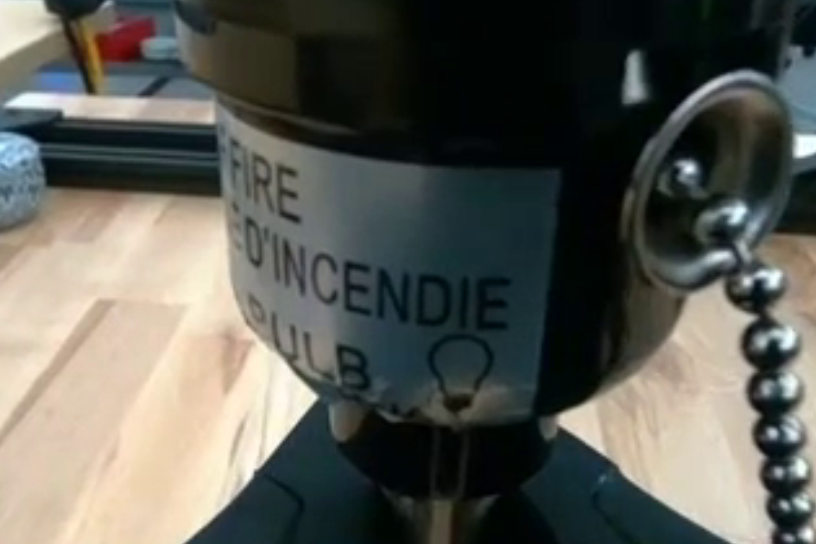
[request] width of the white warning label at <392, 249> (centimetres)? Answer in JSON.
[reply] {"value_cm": 2.6}
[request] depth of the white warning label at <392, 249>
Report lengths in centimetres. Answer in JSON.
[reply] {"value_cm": 6.1}
